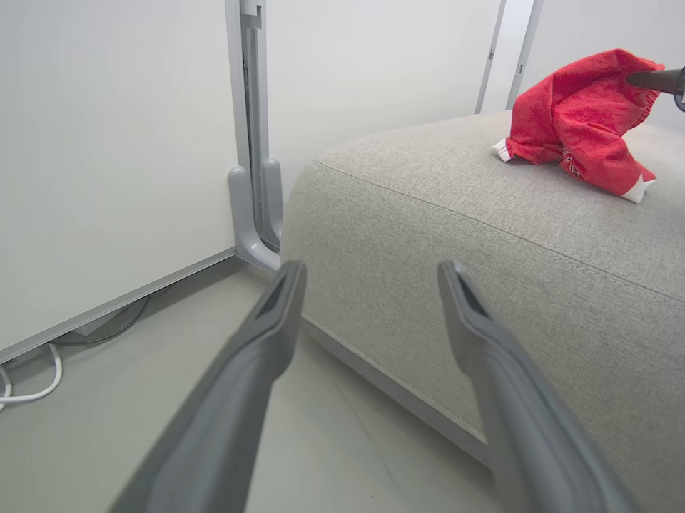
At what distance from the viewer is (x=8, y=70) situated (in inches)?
15.40

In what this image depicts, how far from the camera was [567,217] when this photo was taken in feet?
0.918

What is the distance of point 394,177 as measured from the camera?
1.218 ft

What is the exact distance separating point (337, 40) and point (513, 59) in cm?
92.2

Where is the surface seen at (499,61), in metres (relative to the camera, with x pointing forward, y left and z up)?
(1.290, -0.625, 0.782)

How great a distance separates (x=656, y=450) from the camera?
0.229 meters

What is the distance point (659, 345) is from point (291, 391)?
463mm

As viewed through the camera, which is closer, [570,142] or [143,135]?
[570,142]

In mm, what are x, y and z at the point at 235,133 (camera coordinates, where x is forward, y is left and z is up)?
(632, 187, 218)

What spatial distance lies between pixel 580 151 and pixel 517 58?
48.70 inches

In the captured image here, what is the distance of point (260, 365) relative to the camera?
77 mm

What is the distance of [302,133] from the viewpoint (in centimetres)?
75.0

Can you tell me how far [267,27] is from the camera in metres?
0.591

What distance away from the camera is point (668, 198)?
0.996 ft

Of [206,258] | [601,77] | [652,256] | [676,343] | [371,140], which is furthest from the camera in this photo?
[206,258]

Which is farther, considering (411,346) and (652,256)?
(411,346)

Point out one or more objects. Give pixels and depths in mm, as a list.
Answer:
- red garment (577,121): 311 mm
- seat (569,298): 252 mm

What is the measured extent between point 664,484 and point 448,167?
333mm
